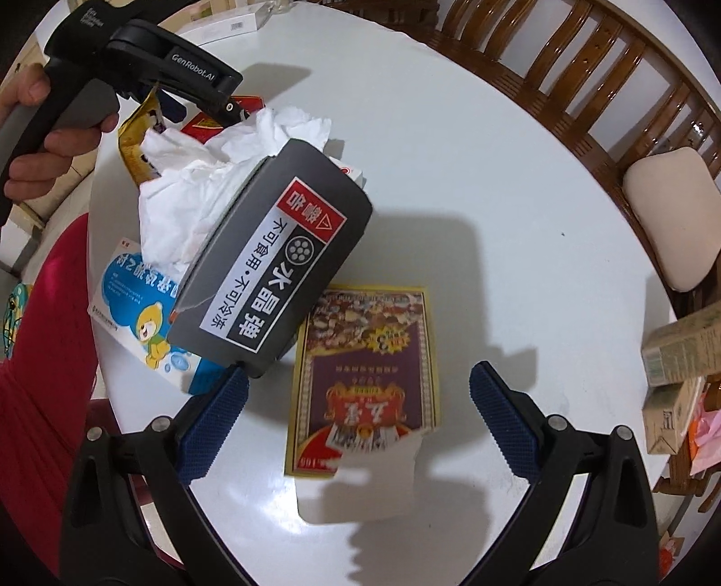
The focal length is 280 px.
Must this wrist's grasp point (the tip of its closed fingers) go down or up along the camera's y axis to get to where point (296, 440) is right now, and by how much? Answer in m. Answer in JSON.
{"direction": "down", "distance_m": 0.020}

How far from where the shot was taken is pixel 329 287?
0.128m

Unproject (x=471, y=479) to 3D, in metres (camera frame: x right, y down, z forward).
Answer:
(0.060, 0.103, 0.116)

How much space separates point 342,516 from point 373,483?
2.6cm

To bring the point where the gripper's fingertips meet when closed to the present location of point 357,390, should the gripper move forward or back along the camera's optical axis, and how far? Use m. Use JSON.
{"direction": "back", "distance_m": 0.027}

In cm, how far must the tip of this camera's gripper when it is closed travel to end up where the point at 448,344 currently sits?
4.8

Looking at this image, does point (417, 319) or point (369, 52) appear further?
point (369, 52)

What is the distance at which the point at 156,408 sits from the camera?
0.121 m

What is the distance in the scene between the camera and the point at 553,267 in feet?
0.533

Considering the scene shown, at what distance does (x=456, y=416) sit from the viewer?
0.129m

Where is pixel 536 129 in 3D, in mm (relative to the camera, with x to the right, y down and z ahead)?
(193, -176, 222)

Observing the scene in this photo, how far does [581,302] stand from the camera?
6.07 inches

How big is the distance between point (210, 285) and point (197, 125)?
0.574 feet

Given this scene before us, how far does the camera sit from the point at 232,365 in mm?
99

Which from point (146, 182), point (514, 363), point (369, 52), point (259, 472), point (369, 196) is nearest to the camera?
point (146, 182)

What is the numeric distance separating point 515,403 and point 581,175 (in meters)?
0.272

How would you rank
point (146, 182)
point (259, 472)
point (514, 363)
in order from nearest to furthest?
point (146, 182) < point (259, 472) < point (514, 363)

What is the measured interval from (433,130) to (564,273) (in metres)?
0.156

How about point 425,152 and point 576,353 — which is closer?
point 576,353

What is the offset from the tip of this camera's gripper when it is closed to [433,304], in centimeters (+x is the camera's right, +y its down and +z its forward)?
(3.9, -2.8, 2.1)

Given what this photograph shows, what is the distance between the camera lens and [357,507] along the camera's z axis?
0.363 ft

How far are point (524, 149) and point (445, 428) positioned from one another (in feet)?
0.807

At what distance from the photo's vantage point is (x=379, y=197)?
173 millimetres

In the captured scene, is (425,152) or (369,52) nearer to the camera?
(425,152)

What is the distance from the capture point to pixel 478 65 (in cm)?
71.3

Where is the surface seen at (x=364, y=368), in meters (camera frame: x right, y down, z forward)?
(0.001, 0.031, 0.107)

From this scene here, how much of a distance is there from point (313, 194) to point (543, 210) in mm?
184
